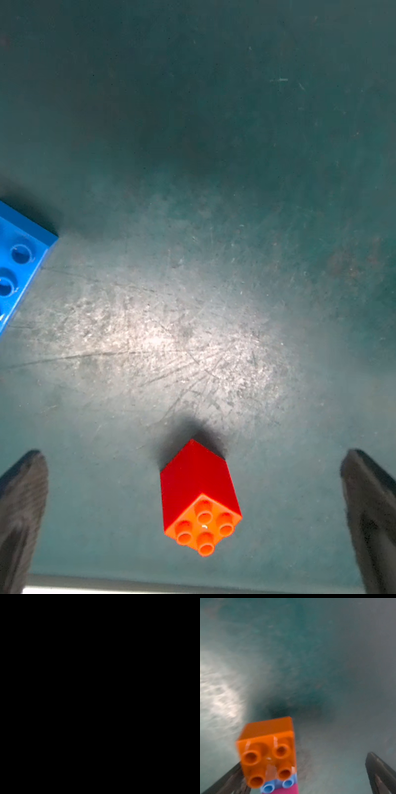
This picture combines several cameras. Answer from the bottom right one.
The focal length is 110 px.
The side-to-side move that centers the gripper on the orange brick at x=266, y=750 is 2.6 centimeters to the left.
